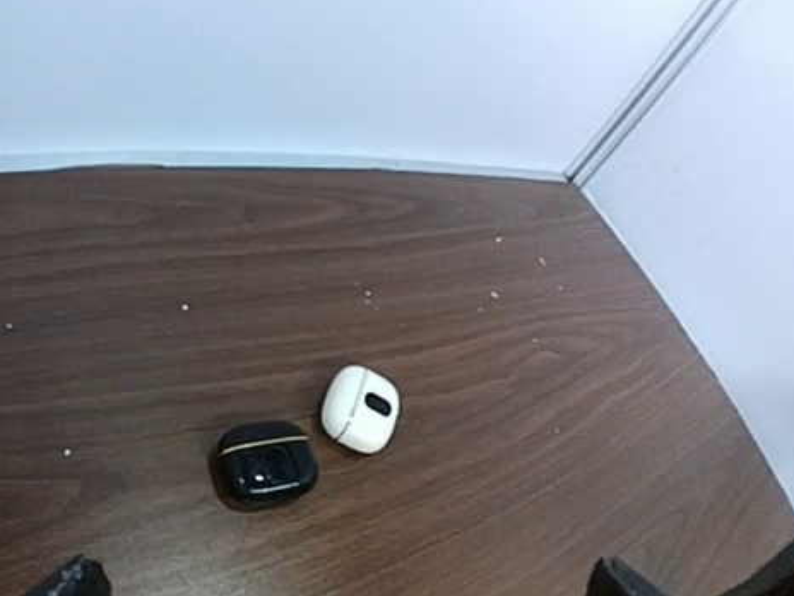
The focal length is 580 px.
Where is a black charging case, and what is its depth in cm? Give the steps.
Pixel: (267, 463)
Opposite edges: (260, 424), (273, 502)
Size in the image = sqrt((273 - 260)^2 + (502 - 424)^2) = 79 px
Real size ≈ 4.2 cm
Depth = focal length * real size / size in the image = 580 * 4.2 / 79 = 30.8 cm
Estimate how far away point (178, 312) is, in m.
0.35
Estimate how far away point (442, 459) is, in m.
0.37
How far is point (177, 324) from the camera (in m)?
0.35
